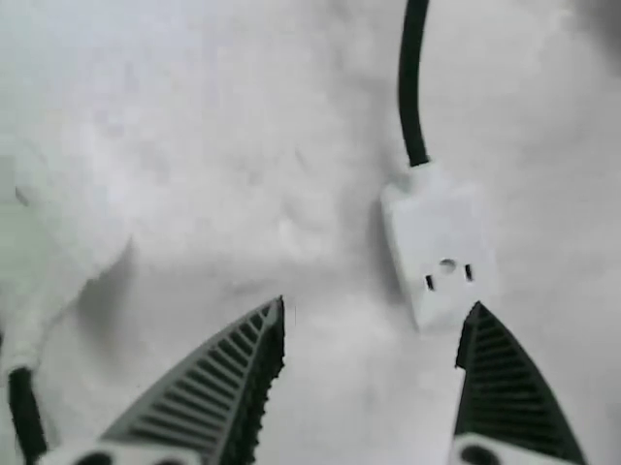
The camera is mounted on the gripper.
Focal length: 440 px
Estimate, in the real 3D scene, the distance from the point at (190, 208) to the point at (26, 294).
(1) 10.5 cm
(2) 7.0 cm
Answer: 2
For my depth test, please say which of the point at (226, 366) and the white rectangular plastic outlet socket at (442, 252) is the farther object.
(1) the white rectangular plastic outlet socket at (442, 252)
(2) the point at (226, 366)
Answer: 1
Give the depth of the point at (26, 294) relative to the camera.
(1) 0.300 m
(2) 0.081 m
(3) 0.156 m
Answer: 3
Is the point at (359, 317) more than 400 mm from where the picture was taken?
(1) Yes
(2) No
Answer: 2
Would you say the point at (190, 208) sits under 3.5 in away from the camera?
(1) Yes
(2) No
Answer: 2
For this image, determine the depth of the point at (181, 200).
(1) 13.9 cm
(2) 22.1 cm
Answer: 1
